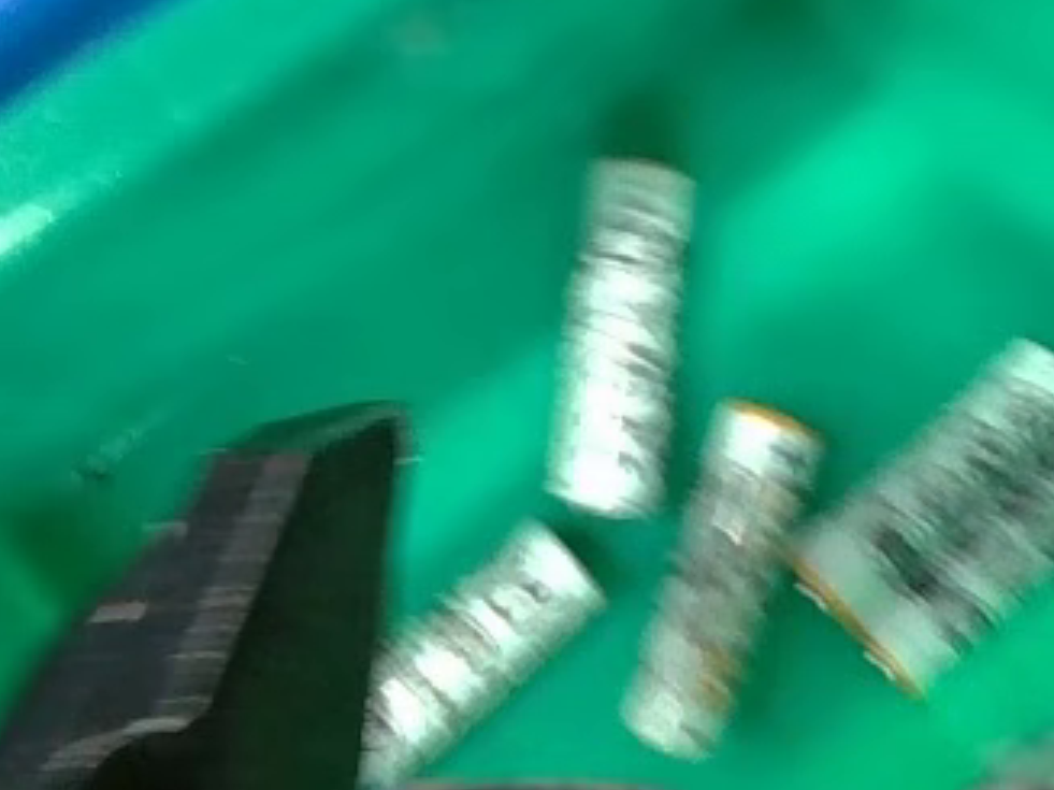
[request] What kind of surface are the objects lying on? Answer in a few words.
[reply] A smooth green surface
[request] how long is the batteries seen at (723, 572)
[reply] 4.8 cm
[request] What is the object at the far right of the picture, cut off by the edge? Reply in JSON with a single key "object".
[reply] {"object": "blurry silvery cylinder, possibly a battery"}
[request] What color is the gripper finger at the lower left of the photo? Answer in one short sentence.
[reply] The gripper finger is black.
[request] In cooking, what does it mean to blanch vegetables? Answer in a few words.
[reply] Boil briefly, then chill in ice water
